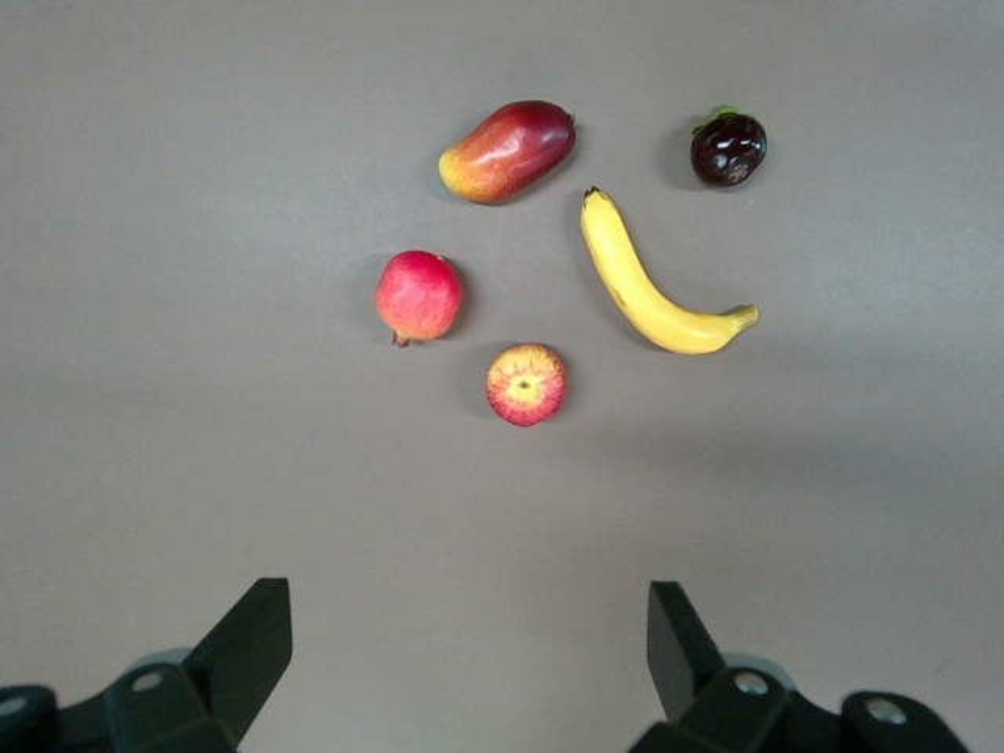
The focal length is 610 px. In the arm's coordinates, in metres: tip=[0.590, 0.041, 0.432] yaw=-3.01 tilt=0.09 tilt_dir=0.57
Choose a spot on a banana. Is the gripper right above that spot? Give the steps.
Banana: pixel (651, 291)
Going straight down, the gripper lands at: (531, 400)
Gap right in the picture ≈ 0.108 m
Gap up in the picture ≈ 0.093 m
Picture right, in the arm's axes = (cos(yaw), sin(yaw)) = (cos(-3.01), sin(-3.01)) = (-0.991, -0.131)
Picture up, in the arm's axes = (-sin(yaw), cos(yaw)) = (0.131, -0.991)
Move = gap right × picture right + gap up × picture up = 0.108 × (-0.991, -0.131) + 0.093 × (0.131, -0.991) = (-0.095, -0.106) m
Target = tip + move = (0.590, 0.041) + (-0.095, -0.106) = (0.495, -0.065) m
Distance to move = √((-0.095)² + (-0.106)²) = 0.142 m
Lined up (within 0.02 m)? 0.142 ≥ 0.02, so no
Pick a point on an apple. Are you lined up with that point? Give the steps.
Apple: pixel (524, 385)
Going straight down, the gripper lands at: (531, 400)
Gap right in the picture ≈ -0.005 m
Gap up in the picture ≈ 0.013 m
Picture right, in the arm's axes = (cos(yaw), sin(yaw)) = (cos(-3.01), sin(-3.01)) = (-0.991, -0.131)
Picture up, in the arm's axes = (-sin(yaw), cos(yaw)) = (0.131, -0.991)
Move = gap right × picture right + gap up × picture up = -0.005 × (-0.991, -0.131) + 0.013 × (0.131, -0.991) = (0.007, -0.012) m
Target = tip + move = (0.590, 0.041) + (0.007, -0.012) = (0.597, 0.029) m
Distance to move = √(0.007² + (-0.012)²) = 0.014 m
Lined up (within 0.02 m)? 0.014 < 0.02, so yes
